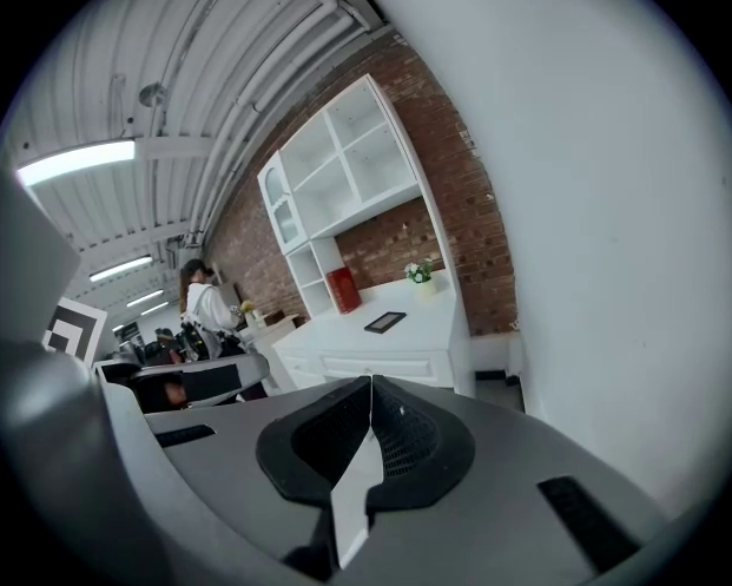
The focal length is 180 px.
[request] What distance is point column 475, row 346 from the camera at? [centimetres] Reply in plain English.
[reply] The depth is 100 centimeters.
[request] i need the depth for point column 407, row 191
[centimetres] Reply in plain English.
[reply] 71 centimeters from the camera.
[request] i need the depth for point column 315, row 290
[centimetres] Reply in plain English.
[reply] Estimated at 133 centimeters.
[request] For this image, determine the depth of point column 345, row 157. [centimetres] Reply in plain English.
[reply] Around 75 centimeters.
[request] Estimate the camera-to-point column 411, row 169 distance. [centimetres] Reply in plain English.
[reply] 63 centimeters, roughly.
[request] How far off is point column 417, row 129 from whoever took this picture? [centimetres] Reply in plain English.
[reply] About 77 centimeters from the camera.
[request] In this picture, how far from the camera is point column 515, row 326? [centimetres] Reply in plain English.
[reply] Around 87 centimeters.
